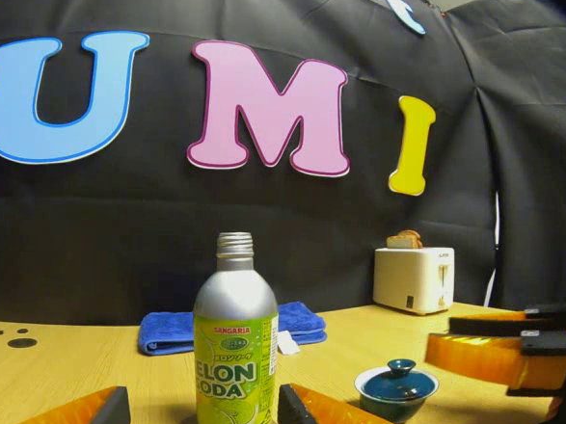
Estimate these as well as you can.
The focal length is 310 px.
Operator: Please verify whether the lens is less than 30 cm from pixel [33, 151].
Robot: No
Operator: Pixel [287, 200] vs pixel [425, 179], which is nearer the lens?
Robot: Pixel [287, 200]
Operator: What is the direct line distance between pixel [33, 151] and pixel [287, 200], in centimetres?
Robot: 52 cm
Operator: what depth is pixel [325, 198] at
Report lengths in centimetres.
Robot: 69 cm
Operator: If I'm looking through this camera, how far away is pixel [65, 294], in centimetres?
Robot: 45 cm
